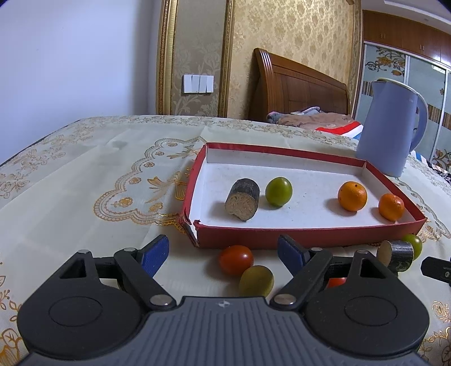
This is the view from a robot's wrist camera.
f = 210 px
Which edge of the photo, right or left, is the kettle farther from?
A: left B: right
A: left
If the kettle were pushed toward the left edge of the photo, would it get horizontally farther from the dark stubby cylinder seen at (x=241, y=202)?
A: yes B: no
B: no
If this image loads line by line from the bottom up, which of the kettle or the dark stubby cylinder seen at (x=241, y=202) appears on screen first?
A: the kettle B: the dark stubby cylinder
B: the dark stubby cylinder
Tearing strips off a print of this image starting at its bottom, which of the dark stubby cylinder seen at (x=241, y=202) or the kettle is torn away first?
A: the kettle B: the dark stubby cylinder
B: the dark stubby cylinder
